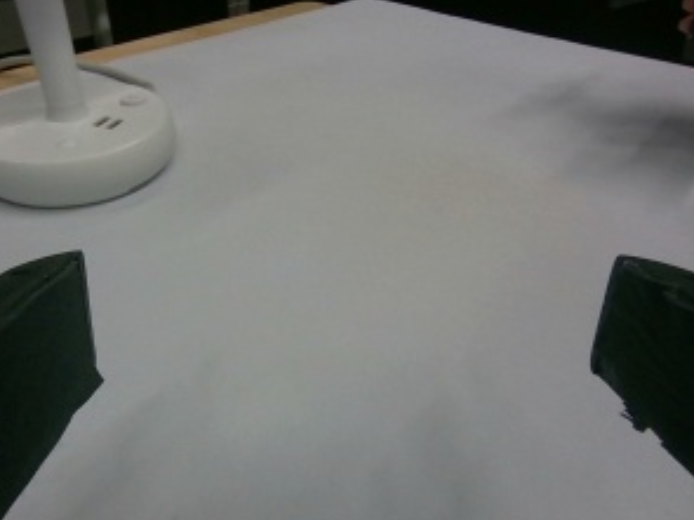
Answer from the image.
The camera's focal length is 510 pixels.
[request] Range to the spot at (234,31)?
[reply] 0.531 metres
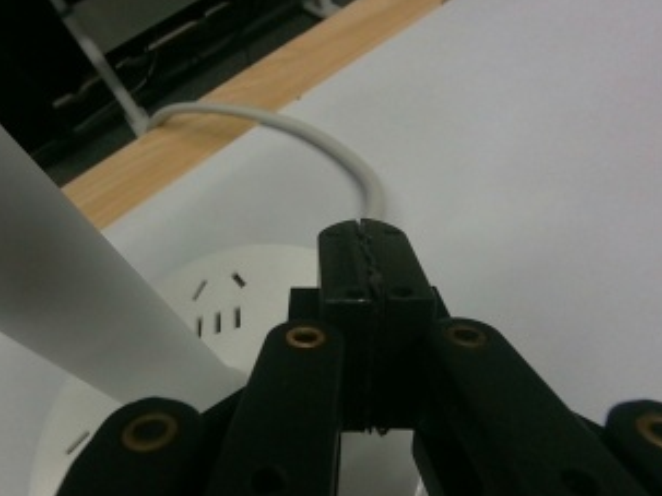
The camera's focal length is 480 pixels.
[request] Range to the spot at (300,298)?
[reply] 0.090 metres
